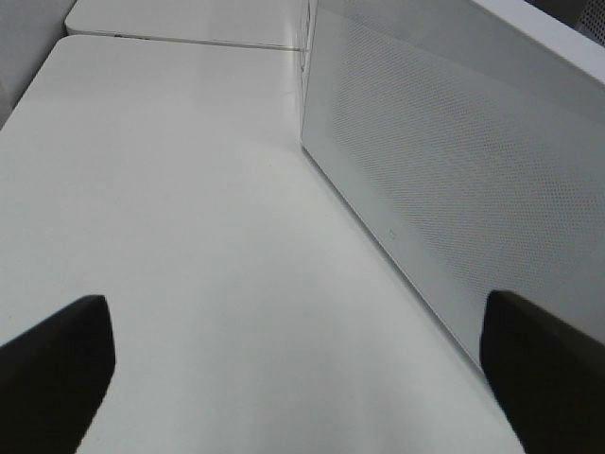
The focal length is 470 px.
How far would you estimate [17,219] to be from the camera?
1.420 ft

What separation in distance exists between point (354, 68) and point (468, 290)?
8.02 inches

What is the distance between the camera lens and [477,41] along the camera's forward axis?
0.913 ft

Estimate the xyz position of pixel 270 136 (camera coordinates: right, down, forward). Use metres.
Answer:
(-0.035, -0.082, 0.547)

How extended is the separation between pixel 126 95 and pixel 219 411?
1.327ft

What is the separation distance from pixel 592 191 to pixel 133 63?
56.3cm

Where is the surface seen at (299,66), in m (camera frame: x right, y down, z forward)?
(-0.002, -0.195, 0.654)

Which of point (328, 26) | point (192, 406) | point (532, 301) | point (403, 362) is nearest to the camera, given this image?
point (532, 301)

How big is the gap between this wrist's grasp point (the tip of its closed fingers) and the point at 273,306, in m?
0.279

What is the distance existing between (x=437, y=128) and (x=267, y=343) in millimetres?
209

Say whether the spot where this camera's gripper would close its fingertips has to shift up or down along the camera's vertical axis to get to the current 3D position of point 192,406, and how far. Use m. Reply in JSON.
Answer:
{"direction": "down", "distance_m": 0.110}

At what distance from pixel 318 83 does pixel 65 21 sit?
1.466 feet

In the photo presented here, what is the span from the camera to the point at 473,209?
0.323 metres

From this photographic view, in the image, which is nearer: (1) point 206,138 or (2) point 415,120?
(2) point 415,120

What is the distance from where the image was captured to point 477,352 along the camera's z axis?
1.199 feet

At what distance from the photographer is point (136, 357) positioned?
1.162ft

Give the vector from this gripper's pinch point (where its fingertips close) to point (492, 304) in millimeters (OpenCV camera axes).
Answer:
(48, -8, -5)

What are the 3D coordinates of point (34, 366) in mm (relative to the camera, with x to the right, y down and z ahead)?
(-49, 30, 87)

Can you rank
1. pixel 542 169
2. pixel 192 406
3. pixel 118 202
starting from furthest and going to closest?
pixel 118 202 > pixel 192 406 > pixel 542 169

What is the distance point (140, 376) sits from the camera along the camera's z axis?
1.133 ft

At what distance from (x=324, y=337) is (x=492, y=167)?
18.5 cm

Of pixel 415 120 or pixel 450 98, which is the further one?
pixel 415 120

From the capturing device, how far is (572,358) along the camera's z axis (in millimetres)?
87

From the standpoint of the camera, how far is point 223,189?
48.3cm

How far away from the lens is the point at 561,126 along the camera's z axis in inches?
9.70

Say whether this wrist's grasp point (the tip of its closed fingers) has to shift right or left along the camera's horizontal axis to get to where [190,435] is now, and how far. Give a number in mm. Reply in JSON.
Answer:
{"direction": "left", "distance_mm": 75}

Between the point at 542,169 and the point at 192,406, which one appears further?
the point at 192,406
